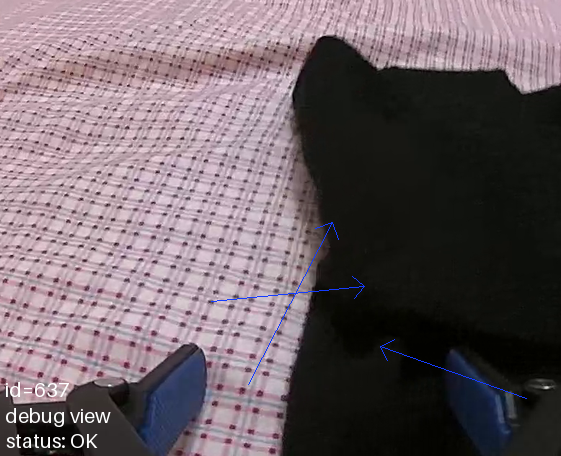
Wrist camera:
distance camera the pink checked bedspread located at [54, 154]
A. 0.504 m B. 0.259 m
B. 0.259 m

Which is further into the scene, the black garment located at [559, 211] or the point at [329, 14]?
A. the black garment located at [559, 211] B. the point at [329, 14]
B. the point at [329, 14]

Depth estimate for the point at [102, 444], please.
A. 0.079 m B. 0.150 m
A. 0.079 m

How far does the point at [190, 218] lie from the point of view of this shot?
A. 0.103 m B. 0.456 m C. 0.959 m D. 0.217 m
D. 0.217 m

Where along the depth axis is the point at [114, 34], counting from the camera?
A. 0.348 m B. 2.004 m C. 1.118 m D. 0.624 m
A. 0.348 m

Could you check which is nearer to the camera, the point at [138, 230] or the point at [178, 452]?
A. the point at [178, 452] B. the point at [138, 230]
A. the point at [178, 452]

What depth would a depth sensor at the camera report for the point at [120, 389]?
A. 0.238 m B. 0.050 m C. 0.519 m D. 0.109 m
D. 0.109 m

